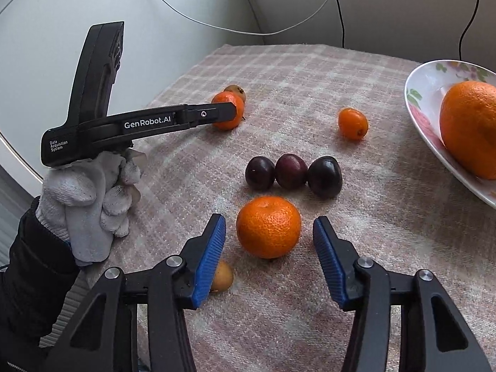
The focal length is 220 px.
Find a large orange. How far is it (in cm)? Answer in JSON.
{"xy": [268, 223], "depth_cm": 10.9}
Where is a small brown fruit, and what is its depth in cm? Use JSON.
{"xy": [223, 278], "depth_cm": 11.0}
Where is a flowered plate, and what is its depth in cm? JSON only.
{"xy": [441, 75], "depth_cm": 14.7}
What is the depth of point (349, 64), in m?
0.242
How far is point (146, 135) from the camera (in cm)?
13.2
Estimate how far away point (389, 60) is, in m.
0.228
